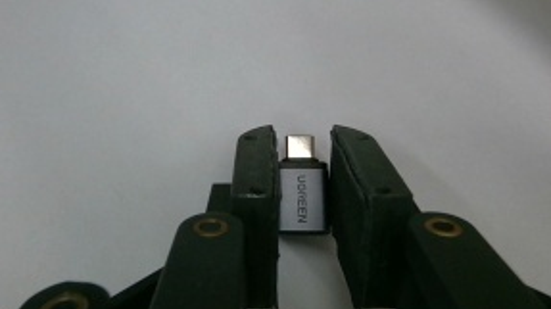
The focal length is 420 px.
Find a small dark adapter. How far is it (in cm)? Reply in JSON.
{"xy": [304, 171], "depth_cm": 8.9}
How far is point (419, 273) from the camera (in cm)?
6.1
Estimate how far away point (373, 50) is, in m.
0.132
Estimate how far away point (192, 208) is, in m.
0.112
